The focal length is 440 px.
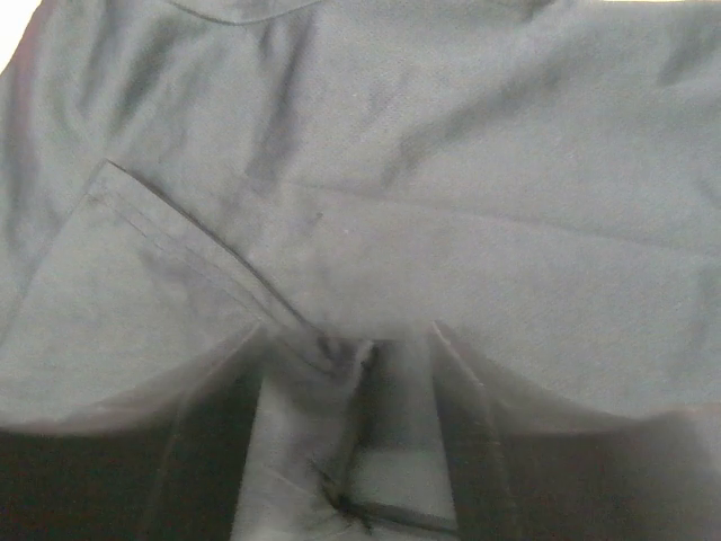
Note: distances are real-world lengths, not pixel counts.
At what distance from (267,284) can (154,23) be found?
0.438ft

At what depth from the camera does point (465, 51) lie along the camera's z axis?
0.181 meters

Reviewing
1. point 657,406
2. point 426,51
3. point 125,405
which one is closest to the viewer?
point 125,405

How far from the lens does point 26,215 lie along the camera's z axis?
199 millimetres

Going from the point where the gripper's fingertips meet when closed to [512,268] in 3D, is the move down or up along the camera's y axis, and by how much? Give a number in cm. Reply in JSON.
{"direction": "up", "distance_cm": 2.1}

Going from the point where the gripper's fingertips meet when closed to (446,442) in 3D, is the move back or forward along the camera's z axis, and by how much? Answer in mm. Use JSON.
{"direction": "back", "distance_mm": 30}

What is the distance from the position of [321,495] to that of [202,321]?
0.277 ft

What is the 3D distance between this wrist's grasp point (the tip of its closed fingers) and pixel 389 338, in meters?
0.030

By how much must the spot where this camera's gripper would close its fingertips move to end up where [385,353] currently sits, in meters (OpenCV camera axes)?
(0.015, 0.011, 0.023)

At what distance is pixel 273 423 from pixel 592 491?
145mm

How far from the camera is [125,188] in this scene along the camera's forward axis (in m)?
0.194

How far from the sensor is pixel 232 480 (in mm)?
110

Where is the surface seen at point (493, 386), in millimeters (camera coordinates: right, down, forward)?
(26, 22, 89)

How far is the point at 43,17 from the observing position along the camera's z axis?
0.684 ft

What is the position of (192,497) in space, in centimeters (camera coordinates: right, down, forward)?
(-3.4, 4.3, 8.6)

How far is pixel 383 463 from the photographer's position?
0.168m

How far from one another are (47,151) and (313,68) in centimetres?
12.9

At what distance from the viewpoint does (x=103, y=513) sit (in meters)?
0.061

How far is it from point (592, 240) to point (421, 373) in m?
0.082

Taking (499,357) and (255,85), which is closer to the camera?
(499,357)

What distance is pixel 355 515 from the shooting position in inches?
6.60

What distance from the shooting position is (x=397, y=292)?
0.175 metres

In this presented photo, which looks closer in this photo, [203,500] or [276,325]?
[203,500]

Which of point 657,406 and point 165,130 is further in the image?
point 165,130

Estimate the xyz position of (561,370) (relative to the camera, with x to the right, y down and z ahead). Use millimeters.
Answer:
(74, 35, 164)

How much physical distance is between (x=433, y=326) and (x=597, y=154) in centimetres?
9.3

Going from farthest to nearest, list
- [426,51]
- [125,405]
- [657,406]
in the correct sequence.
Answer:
[426,51] → [657,406] → [125,405]
